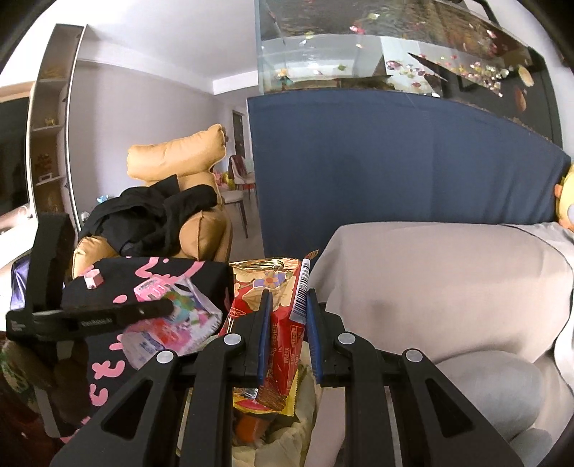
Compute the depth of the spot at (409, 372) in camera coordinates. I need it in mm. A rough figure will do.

56 millimetres

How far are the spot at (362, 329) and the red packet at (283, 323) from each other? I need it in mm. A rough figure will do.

116 millimetres

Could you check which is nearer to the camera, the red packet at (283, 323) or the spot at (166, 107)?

the red packet at (283, 323)

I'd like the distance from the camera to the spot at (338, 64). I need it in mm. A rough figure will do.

358 millimetres

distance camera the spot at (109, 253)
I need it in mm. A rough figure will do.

731 millimetres

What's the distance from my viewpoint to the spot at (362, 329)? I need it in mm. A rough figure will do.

187 millimetres

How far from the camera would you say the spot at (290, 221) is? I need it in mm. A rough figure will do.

454 millimetres

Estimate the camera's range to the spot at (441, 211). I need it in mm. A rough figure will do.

378 millimetres

